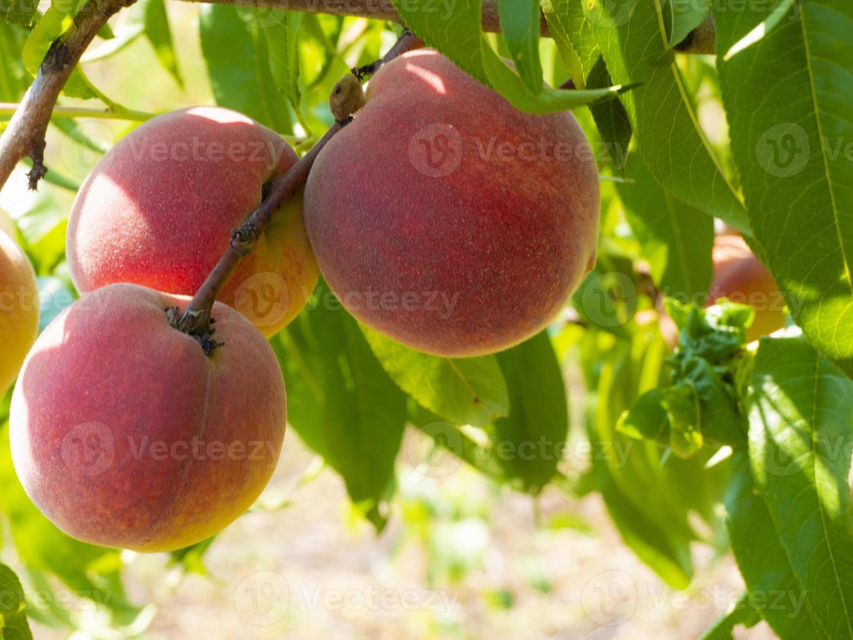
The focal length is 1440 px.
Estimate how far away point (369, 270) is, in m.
0.352
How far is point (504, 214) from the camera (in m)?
0.345
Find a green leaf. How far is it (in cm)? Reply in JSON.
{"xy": [635, 475], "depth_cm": 54.9}
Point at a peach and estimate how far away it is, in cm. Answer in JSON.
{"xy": [453, 210], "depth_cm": 34.4}
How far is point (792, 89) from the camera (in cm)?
31.0
